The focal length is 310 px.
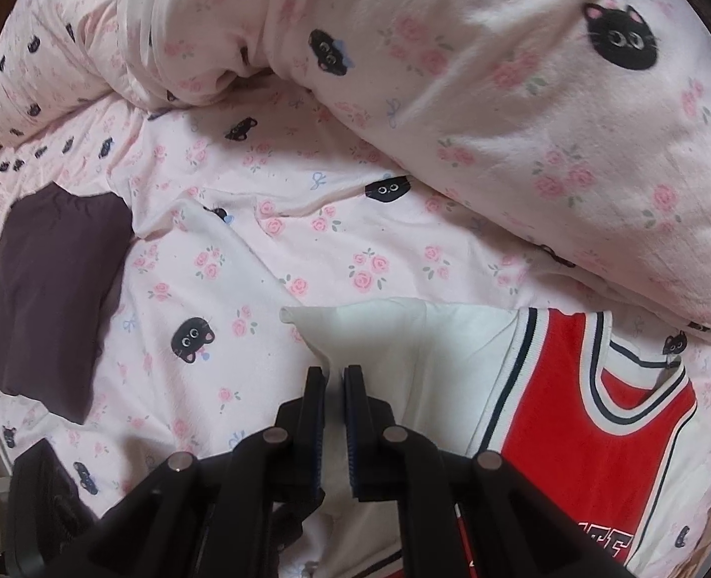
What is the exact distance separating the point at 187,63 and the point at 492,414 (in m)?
0.283

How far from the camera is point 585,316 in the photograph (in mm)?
148

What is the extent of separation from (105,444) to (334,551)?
184mm

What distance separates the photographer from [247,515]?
4.8 centimetres

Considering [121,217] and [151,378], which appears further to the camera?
[121,217]

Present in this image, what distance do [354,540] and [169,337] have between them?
0.592 ft

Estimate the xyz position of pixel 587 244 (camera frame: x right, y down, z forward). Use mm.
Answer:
(114, -22, 117)

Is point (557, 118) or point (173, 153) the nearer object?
point (557, 118)

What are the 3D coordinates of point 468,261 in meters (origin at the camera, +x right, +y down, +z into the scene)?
(0.072, -0.018, 0.186)

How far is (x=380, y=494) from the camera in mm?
68

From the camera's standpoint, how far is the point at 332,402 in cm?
12.3

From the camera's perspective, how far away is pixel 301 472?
68 mm

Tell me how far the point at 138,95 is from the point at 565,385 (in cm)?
48.2

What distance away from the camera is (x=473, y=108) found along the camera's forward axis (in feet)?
0.349

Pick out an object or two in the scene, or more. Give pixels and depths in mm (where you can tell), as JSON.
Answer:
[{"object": "white T-shirt", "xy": [446, 355], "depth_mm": 168}, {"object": "bunched duvet", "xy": [541, 110], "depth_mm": 87}, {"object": "folded dark purple garment", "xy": [52, 295]}, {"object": "bed", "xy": [292, 240], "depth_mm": 208}, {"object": "white sleeve", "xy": [342, 330]}]

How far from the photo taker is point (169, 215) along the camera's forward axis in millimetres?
212

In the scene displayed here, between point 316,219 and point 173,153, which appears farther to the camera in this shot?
point 173,153

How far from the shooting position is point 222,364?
183mm
